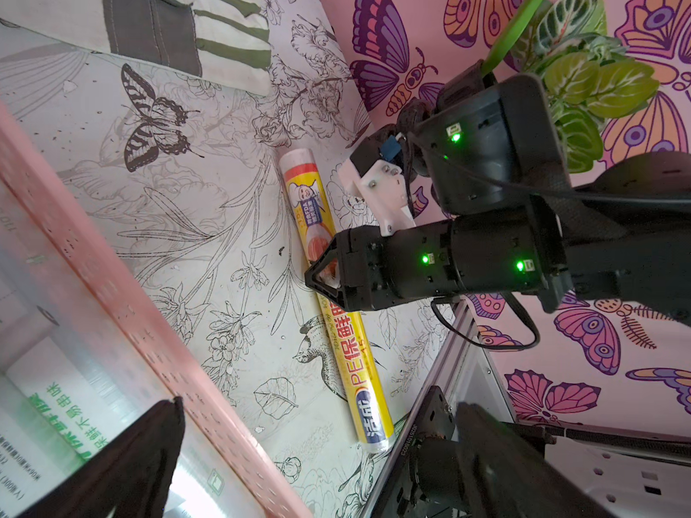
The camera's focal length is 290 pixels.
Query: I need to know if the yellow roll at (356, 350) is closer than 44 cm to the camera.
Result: Yes
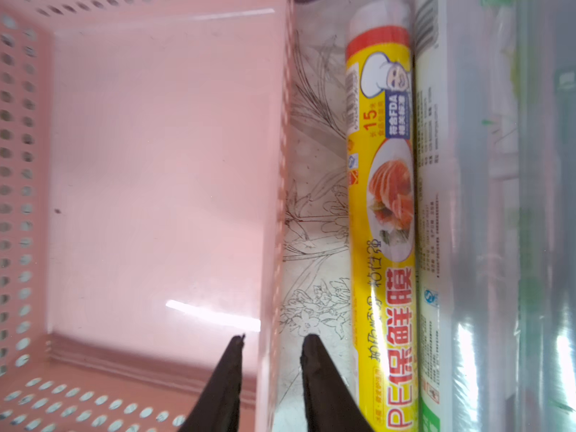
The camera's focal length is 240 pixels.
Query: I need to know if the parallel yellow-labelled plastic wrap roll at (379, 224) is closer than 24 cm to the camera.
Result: Yes
